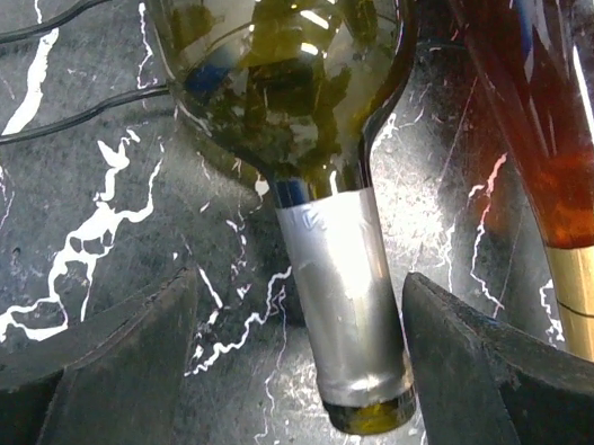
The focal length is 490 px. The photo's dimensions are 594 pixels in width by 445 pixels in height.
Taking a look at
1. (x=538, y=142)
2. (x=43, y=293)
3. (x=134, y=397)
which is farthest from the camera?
(x=43, y=293)

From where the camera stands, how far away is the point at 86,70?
0.605ft

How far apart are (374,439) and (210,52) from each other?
0.532ft

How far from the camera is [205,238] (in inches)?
7.50

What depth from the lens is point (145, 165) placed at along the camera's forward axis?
18.8cm

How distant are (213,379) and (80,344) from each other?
0.360ft

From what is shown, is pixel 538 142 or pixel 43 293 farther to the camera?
pixel 43 293

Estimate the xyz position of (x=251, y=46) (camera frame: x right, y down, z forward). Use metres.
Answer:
(-0.011, -0.043, 0.120)

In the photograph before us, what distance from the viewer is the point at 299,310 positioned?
0.195 meters

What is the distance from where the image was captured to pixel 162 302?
0.116 meters

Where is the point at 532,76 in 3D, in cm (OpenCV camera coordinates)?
(7.2, -4.5, 14.7)

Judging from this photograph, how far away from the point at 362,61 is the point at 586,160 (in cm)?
7.7

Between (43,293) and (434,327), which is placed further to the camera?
(43,293)

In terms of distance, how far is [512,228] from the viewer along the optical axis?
20.3 centimetres

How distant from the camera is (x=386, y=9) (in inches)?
5.01

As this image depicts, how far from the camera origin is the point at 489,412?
0.079 metres

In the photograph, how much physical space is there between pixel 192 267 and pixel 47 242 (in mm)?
55

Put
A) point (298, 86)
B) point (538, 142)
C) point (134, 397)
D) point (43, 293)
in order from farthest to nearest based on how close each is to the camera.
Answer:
point (43, 293) → point (538, 142) → point (298, 86) → point (134, 397)

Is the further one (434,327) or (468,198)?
(468,198)

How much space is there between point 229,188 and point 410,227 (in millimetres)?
75

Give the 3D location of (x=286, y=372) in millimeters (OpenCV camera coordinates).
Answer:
(-4, 60, 195)

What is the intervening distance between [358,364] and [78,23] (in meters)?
0.159

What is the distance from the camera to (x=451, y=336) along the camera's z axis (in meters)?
0.098
